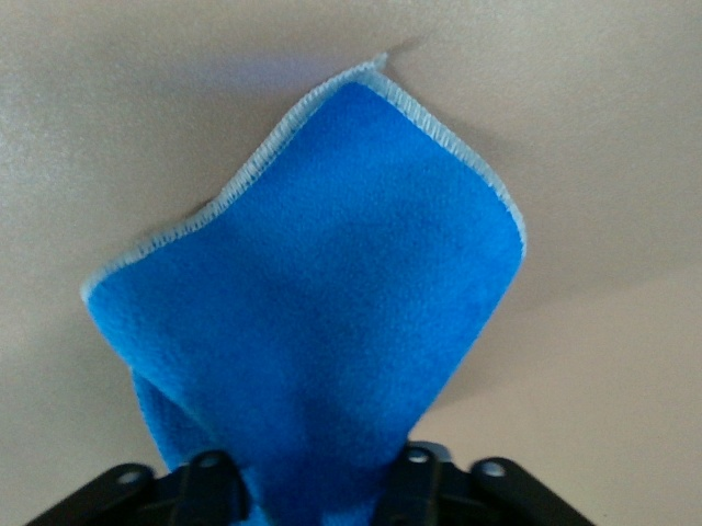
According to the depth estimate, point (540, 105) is 0.137 meters from the camera.
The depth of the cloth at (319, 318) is 0.127 meters.
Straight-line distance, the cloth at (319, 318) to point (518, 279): 0.090 meters.
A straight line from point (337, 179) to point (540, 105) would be 0.070 meters long.
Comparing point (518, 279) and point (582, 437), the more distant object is point (582, 437).
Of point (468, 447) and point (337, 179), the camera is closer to point (337, 179).
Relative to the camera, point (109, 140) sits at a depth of 0.138 meters.
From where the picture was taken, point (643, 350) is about 0.195 meters away.
